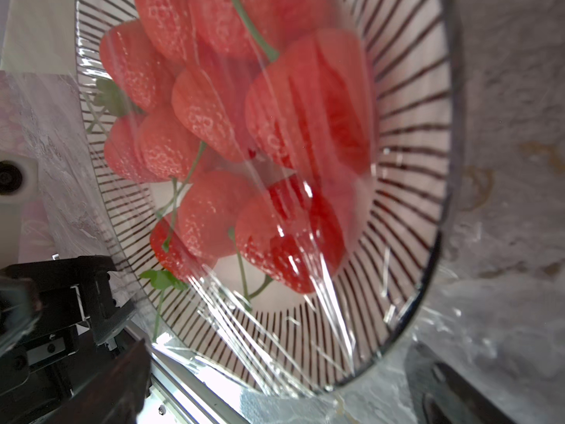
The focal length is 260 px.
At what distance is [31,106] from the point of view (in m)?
0.378

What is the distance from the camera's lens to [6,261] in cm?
17.0

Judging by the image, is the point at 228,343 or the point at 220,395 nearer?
the point at 228,343

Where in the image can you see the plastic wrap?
[328, 325]

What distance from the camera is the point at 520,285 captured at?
3.34 inches

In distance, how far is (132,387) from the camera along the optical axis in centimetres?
8.6

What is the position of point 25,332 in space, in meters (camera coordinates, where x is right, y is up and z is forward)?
(-0.107, -0.047, 0.105)

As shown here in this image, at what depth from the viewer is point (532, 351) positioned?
8.8 centimetres

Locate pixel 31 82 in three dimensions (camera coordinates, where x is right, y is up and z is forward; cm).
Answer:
(-35.3, 16.9, 35.1)

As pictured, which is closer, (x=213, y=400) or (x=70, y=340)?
(x=70, y=340)

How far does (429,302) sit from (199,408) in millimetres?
263

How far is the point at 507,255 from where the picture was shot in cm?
8.5

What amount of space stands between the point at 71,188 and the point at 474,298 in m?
0.454

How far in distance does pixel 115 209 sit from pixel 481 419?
21.6 cm

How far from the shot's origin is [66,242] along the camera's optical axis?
451mm

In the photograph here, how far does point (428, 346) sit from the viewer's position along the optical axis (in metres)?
0.107

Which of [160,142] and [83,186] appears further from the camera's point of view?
[83,186]

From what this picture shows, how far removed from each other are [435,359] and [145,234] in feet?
0.599
